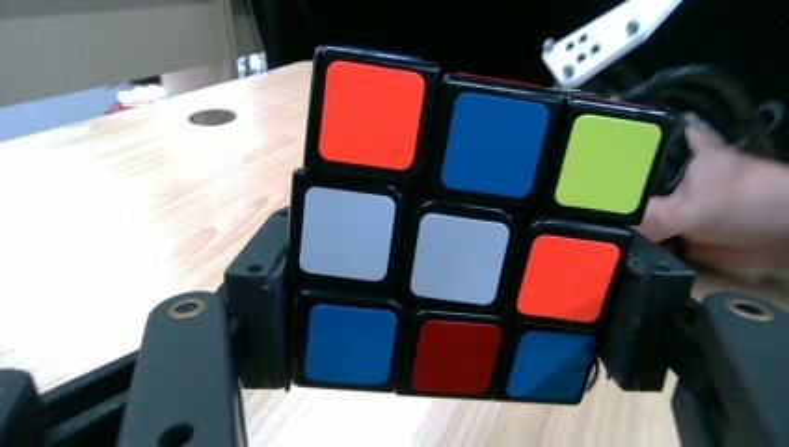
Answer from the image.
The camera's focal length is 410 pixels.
Measured across, the colour-tiled puzzle cube located at (471,181) comes to 6.4 cm.
